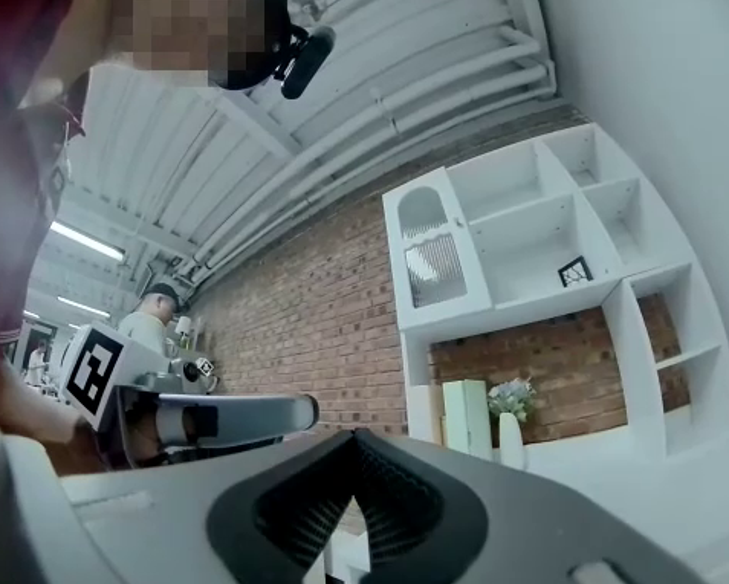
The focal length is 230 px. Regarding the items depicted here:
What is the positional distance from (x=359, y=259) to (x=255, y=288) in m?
1.211

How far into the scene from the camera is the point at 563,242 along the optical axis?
0.778 metres

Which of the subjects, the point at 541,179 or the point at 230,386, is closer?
the point at 541,179

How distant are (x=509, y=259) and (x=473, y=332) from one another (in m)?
0.367

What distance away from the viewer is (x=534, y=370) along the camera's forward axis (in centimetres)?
72.8

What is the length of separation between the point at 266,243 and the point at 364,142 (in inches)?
57.16

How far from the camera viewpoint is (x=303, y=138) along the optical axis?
166.2cm

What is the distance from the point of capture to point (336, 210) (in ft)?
6.016

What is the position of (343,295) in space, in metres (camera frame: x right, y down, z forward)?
(-0.132, 0.022, 1.427)

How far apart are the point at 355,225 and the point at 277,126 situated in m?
1.002

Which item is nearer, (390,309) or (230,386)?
(390,309)

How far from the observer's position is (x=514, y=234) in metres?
0.807

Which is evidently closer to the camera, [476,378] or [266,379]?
[476,378]

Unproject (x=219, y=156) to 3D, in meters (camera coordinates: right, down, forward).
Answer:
(-1.215, -1.187, 1.668)

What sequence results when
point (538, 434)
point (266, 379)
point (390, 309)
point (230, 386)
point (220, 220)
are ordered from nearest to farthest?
point (538, 434), point (390, 309), point (266, 379), point (230, 386), point (220, 220)

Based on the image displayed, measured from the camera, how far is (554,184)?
0.722 m

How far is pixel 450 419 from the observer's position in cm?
55.5

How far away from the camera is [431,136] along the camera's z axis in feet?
4.455

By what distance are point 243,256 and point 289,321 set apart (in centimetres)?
108.0

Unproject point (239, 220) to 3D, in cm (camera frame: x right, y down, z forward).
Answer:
(-109.5, -64.8, 188.0)

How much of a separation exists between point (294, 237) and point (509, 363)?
1902 mm

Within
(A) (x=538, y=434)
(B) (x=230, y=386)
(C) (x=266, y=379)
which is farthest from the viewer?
(B) (x=230, y=386)

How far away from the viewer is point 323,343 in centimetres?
137.1
